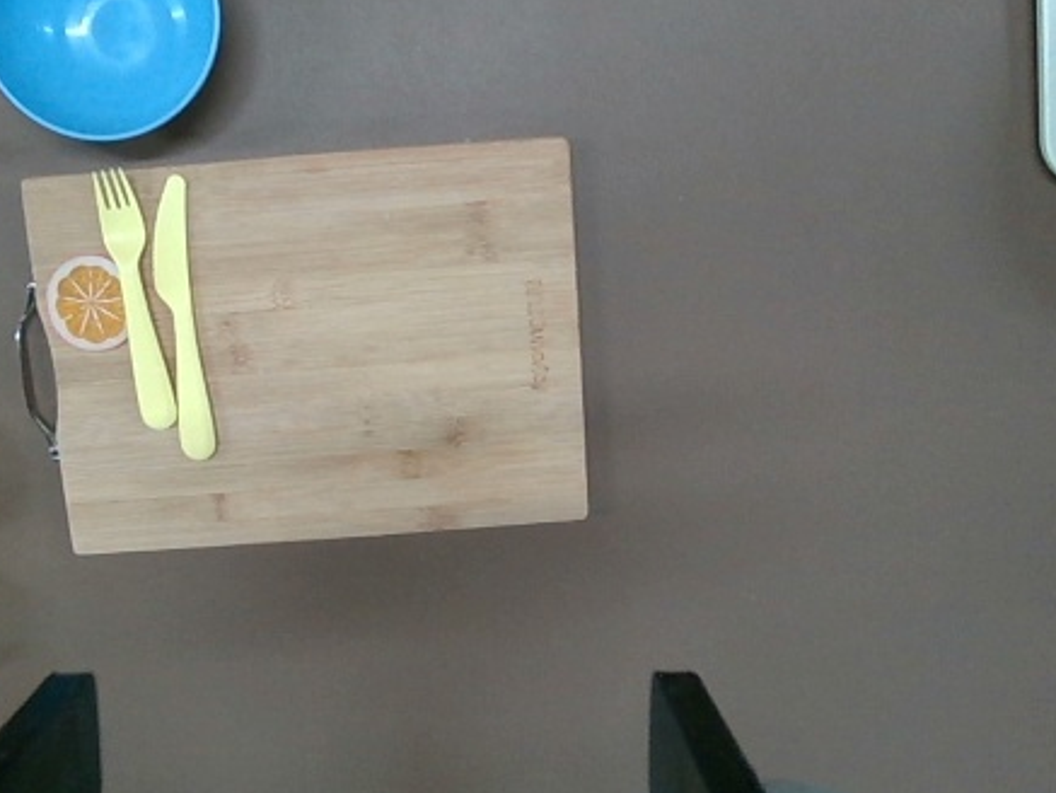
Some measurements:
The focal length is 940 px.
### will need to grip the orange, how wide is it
1.8 inches

